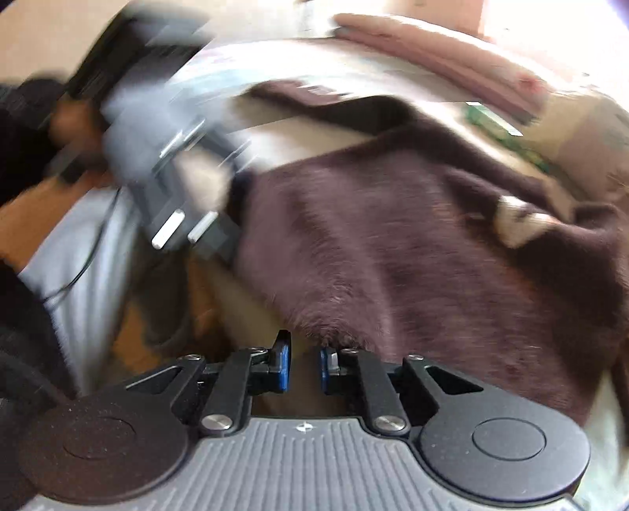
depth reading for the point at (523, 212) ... 26.2 centimetres
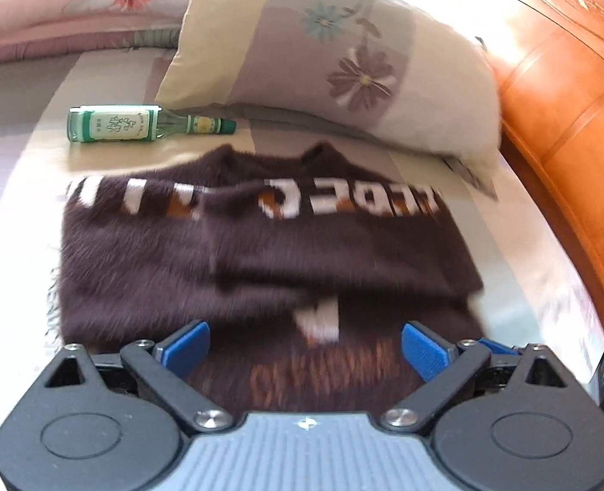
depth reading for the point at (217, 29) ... 36.4 centimetres
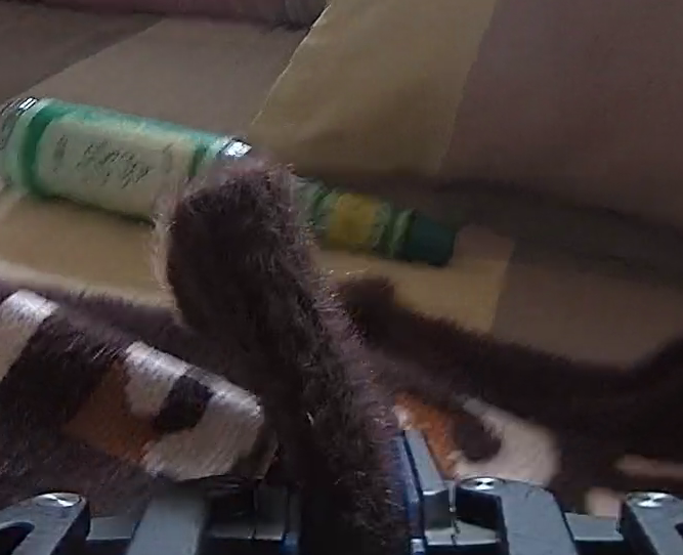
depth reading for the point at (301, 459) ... 9.6 centimetres
